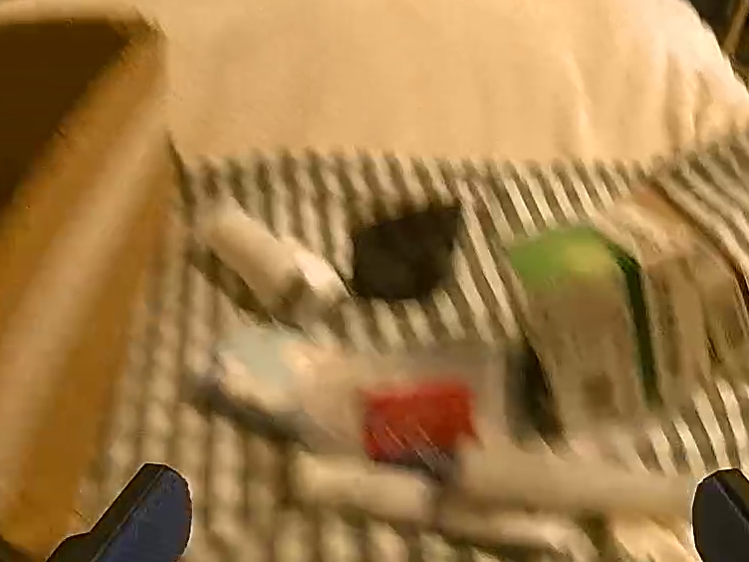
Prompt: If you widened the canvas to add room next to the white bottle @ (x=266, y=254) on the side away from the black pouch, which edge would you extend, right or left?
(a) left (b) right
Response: a

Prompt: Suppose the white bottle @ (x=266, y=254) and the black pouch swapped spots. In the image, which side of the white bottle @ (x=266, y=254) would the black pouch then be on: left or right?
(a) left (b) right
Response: a

